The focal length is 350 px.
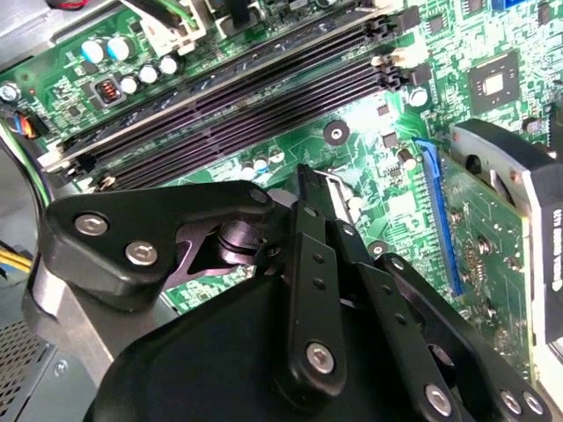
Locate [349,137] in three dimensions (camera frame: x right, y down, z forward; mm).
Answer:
(32, -33, 163)

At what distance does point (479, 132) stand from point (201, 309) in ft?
0.373

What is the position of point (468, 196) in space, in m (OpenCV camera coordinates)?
(0.074, -0.005, 0.137)

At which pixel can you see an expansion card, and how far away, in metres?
(493, 229), 0.125 metres

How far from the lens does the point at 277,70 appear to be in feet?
0.461

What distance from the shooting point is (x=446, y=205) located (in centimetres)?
16.8

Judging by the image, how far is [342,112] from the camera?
0.513ft

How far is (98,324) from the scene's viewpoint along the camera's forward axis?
65 mm

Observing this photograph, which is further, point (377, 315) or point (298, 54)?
point (298, 54)

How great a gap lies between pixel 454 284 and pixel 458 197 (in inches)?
3.08

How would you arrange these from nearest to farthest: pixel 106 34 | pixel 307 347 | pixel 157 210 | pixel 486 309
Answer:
pixel 307 347 → pixel 157 210 → pixel 106 34 → pixel 486 309

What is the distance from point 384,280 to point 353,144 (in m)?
0.083

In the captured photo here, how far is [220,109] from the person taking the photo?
150mm

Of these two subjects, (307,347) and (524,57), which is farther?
(524,57)

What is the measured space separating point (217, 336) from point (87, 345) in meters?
0.025

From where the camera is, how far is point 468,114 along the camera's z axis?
0.527 ft

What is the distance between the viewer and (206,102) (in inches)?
5.65

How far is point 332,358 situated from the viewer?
0.211ft
